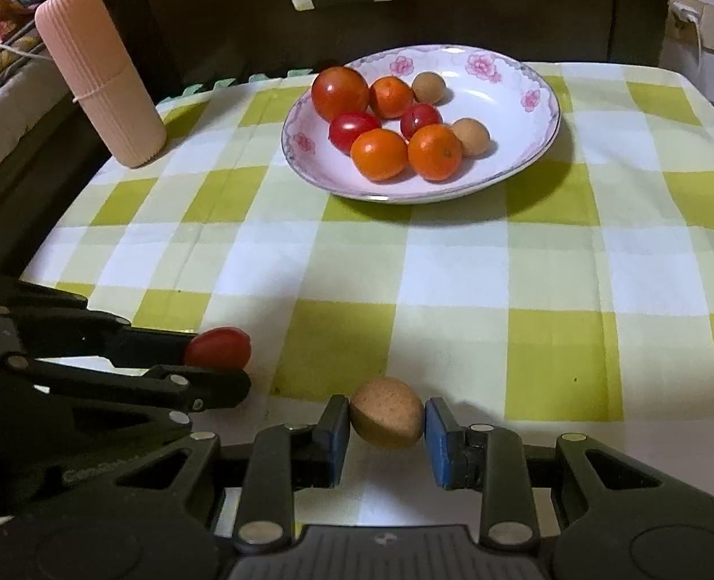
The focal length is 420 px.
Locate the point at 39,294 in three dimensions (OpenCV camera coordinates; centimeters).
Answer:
(-13.8, 0.0, 14.6)

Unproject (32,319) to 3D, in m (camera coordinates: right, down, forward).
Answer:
(-0.127, 0.010, 0.129)

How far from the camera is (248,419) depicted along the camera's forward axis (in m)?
0.193

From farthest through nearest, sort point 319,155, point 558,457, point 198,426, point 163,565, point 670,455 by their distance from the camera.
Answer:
1. point 319,155
2. point 198,426
3. point 670,455
4. point 558,457
5. point 163,565

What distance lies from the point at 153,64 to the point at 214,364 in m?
0.407

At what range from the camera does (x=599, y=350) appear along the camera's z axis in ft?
0.562

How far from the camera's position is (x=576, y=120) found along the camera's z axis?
25.6cm

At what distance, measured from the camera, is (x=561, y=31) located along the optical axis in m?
0.272

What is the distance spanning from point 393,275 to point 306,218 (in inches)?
2.86

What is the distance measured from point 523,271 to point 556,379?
0.198ft

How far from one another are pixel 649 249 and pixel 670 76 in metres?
0.206

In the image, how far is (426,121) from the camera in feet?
0.817

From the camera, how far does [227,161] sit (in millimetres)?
314

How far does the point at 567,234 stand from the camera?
21.0 centimetres

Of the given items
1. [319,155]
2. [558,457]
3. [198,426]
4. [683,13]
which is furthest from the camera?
[683,13]

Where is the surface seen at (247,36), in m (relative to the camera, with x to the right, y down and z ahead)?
(-0.111, -0.250, 0.356)

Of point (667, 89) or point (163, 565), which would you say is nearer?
point (163, 565)

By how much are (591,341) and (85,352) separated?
22.9 cm

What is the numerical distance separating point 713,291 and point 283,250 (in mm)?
244

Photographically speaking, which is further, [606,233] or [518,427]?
[606,233]

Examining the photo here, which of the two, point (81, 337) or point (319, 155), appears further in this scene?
point (319, 155)

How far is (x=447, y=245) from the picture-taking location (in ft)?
0.735

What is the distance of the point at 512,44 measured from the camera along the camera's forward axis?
0.977ft
